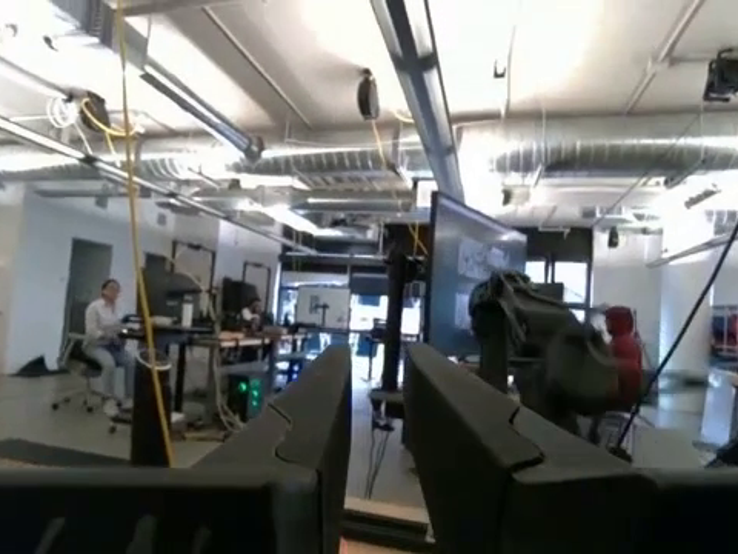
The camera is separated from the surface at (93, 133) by 14 feet.
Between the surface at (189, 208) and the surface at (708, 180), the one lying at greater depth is the surface at (189, 208).
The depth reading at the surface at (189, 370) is 16 feet.
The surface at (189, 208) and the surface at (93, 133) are 5 feet apart.
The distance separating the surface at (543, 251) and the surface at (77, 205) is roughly 17 feet.
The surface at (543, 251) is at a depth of 17 feet.
